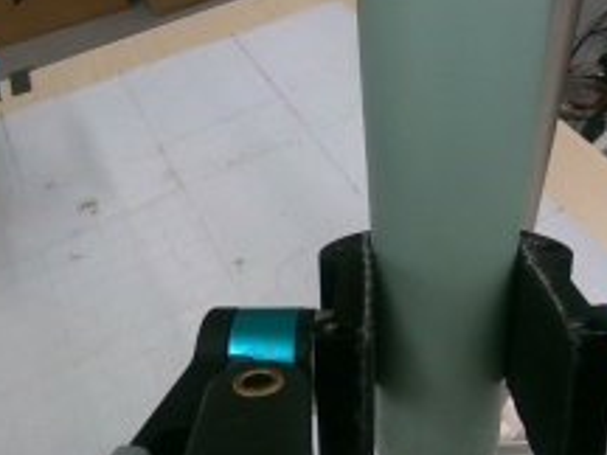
Prompt: How far off is the spot at pixel (181, 324) from whoever took this picture? Reply in plain English.
Response: Seen from the camera, the spot at pixel (181, 324) lies at a depth of 0.455 m.

Prompt: Looking at this photo, what's the depth of the spot at pixel (417, 158)? Reply in plain English.
Response: From the viewpoint of this photo, the spot at pixel (417, 158) is 0.081 m away.

Prompt: Report the depth value at the spot at pixel (257, 299). Reply in plain English.
Response: The range from the camera to the spot at pixel (257, 299) is 0.459 m.

Prompt: Which one's further back, the spot at pixel (189, 391) or the spot at pixel (285, 164)? Reply in plain English.
Response: As for the spot at pixel (189, 391) and the spot at pixel (285, 164), the farther away is the spot at pixel (285, 164).

Prompt: Give me the range from the camera to the spot at pixel (330, 386). Reply in plain English.
Response: The distance from the camera to the spot at pixel (330, 386) is 0.076 m.

Prompt: Camera-to-spot at pixel (40, 360) range? Reply in plain English.
Response: The spot at pixel (40, 360) lies at roughly 0.454 m from the camera.

